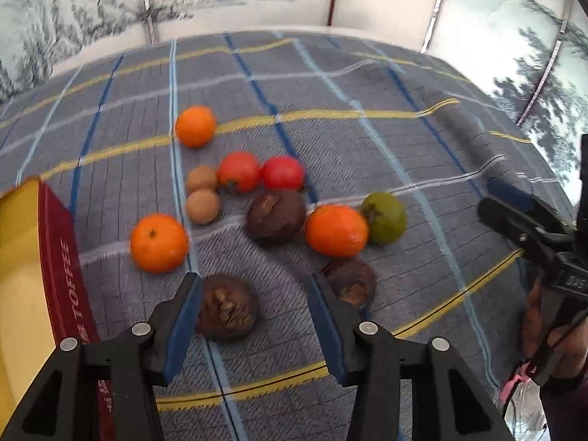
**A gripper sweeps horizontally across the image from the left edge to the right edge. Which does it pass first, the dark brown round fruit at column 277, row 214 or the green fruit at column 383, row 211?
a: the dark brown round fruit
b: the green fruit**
a

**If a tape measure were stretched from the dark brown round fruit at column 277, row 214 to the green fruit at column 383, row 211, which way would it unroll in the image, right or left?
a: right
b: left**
a

